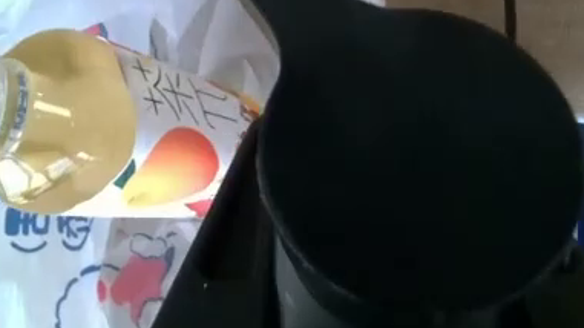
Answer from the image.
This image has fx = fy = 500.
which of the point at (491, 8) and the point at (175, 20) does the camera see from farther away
point at (175, 20)

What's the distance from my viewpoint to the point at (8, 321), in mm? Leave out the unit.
289

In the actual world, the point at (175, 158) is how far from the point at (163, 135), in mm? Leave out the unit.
12

